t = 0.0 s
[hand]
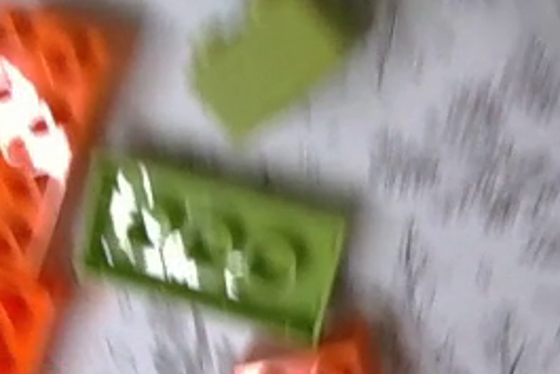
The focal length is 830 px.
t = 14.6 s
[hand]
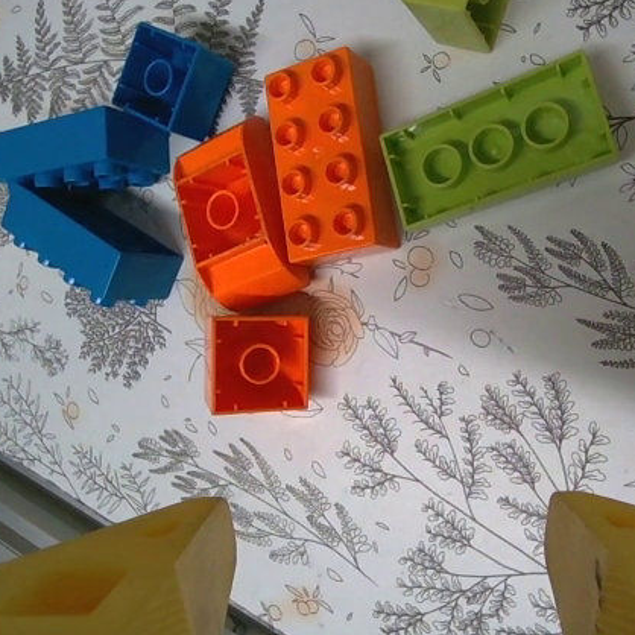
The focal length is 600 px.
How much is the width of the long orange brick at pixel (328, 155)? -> 3.5 centimeters.
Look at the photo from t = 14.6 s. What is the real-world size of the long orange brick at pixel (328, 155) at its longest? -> 6.1 centimeters.
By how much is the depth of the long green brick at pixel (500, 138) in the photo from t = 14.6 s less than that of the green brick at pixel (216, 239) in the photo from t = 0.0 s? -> 3.0 centimeters.
